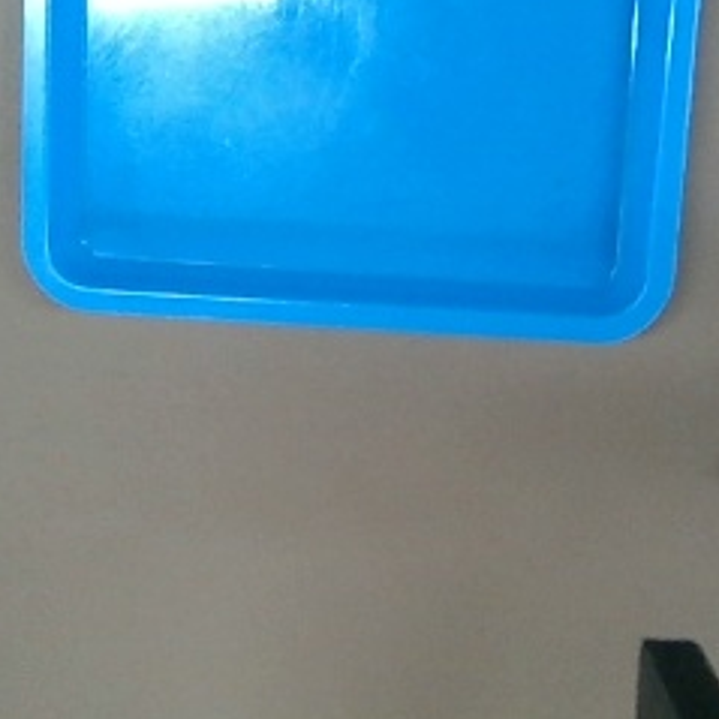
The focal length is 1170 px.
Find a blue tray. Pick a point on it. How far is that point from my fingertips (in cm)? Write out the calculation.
Where the fingertips would meet: at (294, 703), depth ≈ 16.4 cm
Blue tray: at (362, 37), depth ≈ 60.7 cm
Ahead = object depth - fingertip depth = 60.7 - 16.4 = 44.3 cm
Right of the fingertips ≈ 0.8 cm
Down from the fingertips ≈ -17.9 cm
Distance = √(ahead² + right² + down²) = √(44.3² + 0.8² + (-17.9)²) = 47.8 cm
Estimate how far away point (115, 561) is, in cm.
66.2
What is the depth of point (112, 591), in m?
0.666
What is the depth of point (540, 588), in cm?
65.6
